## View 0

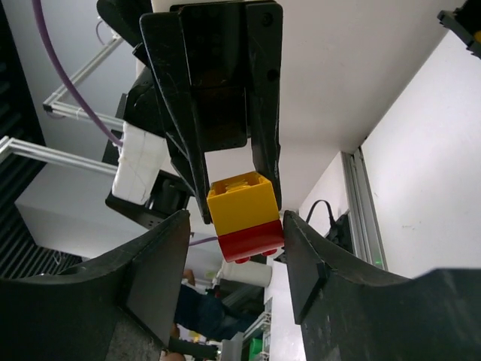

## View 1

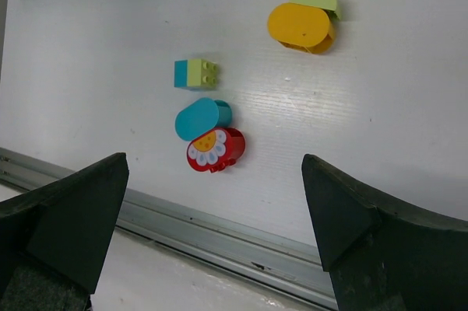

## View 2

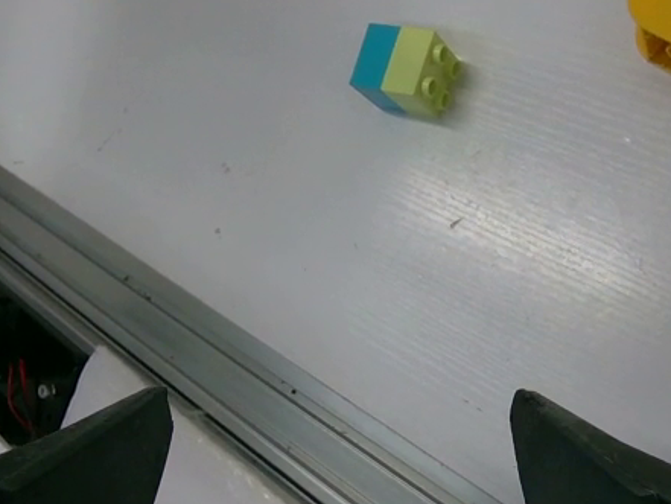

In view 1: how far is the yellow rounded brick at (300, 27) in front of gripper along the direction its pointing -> Approximately 18 cm.
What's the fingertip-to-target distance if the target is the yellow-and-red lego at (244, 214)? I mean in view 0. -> About 1 cm from the yellow-and-red lego at (244, 214).
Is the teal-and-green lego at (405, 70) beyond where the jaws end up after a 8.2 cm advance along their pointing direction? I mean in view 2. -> Yes
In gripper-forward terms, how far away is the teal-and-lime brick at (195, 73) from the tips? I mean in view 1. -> I'd say 19 cm.
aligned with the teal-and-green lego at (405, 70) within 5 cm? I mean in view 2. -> Yes
